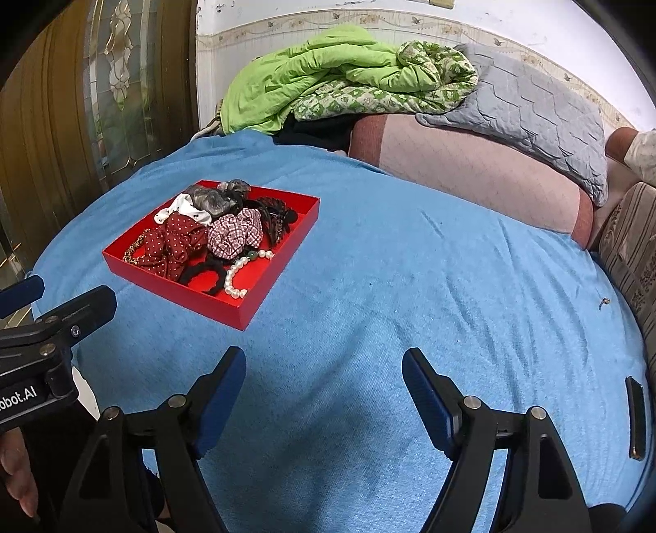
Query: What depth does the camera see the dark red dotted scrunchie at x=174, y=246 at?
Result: 24.3 cm
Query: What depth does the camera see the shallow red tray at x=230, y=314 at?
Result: 21.3 cm
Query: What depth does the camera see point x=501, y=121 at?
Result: 42.6 cm
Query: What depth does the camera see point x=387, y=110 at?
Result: 55.2 cm
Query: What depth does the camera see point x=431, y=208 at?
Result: 46.1 cm
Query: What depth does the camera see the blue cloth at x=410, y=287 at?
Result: 28.8 cm
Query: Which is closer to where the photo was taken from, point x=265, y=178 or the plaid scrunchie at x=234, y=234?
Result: the plaid scrunchie at x=234, y=234
